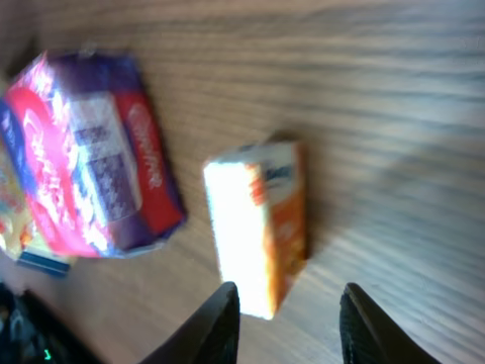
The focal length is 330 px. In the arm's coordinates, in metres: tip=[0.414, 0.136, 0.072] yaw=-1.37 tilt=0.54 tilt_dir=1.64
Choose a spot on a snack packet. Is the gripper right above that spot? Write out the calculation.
Snack packet: at (76, 125)
Going straight down, the gripper lands at: (374, 202)
Offset right in the image ~ -0.160 m
Offset up in the image ~ 0.030 m
Image right, in the arm's axes = (cos(yaw), sin(yaw)) = (cos(-1.37), sin(-1.37)) = (0.199, -0.980)
Image up, in the arm's axes = (-sin(yaw), cos(yaw)) = (0.980, 0.199)
Move = offset right * image right + offset up * image up = -0.160 * (0.199, -0.980) + 0.030 * (0.980, 0.199) = (-0.002, 0.163) m
Target = tip + move = (0.414, 0.136) + (-0.002, 0.163) = (0.412, 0.299) m
Distance to move = sqrt((-0.002)**2 + 0.163**2) = 0.163 m
Lined up (within 0.02 m)? 0.163 >= 0.02, so no
